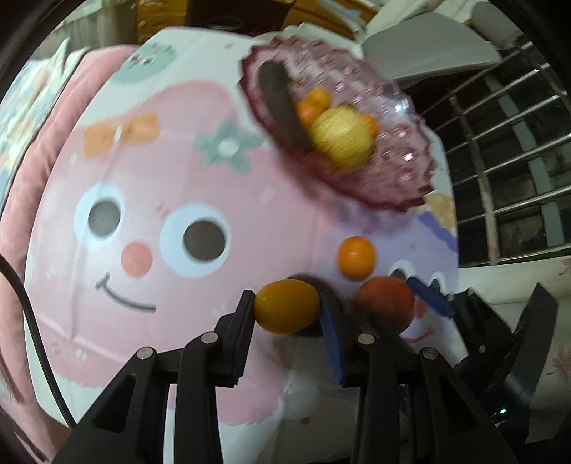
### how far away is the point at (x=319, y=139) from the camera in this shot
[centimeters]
~18.6 centimeters.

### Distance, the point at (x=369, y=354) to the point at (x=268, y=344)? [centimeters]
~15.4 centimeters.

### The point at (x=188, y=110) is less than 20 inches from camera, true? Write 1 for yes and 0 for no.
1

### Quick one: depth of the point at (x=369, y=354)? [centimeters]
~6.7 centimeters.

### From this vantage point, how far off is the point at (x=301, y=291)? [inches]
~4.4 inches.

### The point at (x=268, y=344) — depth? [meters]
~0.201 meters.

